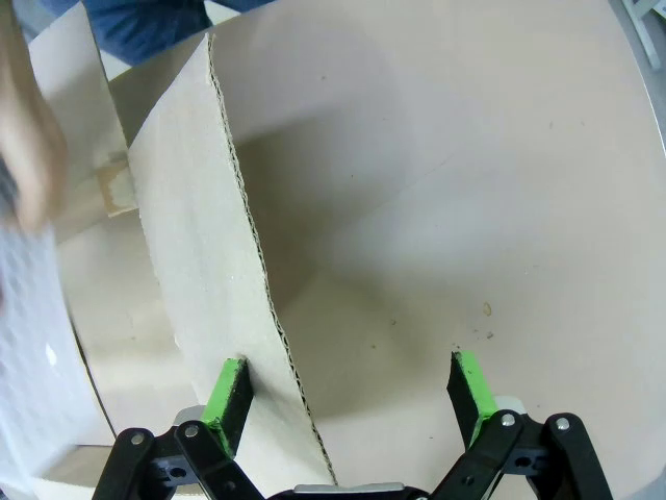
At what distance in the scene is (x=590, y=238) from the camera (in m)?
0.260

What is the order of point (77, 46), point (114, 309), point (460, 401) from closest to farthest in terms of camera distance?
point (460, 401), point (77, 46), point (114, 309)

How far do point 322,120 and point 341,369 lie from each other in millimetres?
203

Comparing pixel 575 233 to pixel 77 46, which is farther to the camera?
pixel 575 233

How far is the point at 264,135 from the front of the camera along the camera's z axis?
0.297m

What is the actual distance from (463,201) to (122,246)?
0.310 metres

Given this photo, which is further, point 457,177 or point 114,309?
point 114,309

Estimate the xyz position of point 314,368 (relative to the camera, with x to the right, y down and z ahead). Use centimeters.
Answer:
(-1.6, 9.2, 30.6)

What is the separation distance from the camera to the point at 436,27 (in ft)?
0.873

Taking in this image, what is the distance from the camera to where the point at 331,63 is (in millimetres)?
283

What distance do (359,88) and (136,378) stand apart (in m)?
0.347

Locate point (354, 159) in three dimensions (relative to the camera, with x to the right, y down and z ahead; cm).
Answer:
(1.6, -7.6, 28.7)

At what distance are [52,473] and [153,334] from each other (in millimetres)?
237

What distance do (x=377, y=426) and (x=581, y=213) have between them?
249 millimetres

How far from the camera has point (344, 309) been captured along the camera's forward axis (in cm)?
29.8

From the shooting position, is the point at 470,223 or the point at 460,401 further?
the point at 470,223

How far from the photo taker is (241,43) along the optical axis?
293 millimetres

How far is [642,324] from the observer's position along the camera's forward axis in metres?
0.255

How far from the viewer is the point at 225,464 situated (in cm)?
8.1

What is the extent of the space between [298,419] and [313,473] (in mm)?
31

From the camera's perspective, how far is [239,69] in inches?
11.64

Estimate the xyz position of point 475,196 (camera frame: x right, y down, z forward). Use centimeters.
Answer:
(10.9, -4.7, 27.4)

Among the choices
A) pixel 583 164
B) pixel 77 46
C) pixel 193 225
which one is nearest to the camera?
pixel 193 225
